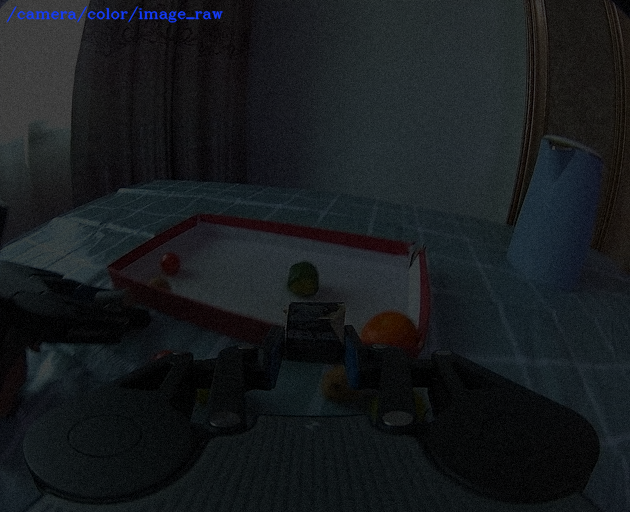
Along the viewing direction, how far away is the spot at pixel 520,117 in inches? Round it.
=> 29 in.
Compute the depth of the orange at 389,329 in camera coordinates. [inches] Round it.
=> 8 in.
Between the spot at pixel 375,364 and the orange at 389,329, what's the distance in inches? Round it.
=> 5 in.
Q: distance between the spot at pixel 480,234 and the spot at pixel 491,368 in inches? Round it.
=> 15 in.
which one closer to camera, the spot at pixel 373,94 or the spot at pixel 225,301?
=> The spot at pixel 225,301.
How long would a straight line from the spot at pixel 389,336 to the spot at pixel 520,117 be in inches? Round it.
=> 41 in.
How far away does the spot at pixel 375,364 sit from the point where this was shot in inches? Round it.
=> 4 in.
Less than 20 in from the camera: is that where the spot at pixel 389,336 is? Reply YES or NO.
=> YES.
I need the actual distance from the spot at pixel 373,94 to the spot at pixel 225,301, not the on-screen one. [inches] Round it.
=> 42 in.
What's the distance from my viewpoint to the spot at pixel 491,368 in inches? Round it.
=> 8 in.
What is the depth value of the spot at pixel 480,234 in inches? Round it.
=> 21 in.
